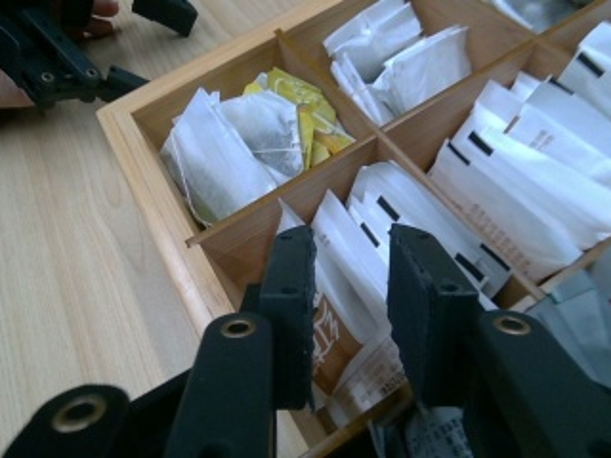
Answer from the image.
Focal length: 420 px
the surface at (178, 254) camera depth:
12.8 cm
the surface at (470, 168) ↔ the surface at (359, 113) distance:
4.2 cm
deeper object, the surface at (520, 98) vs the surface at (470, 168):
The surface at (520, 98)
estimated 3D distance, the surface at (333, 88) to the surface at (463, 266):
7.9 cm
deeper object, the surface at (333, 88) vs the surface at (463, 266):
The surface at (333, 88)
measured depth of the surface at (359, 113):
14.2 cm
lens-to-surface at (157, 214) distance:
13.7 cm
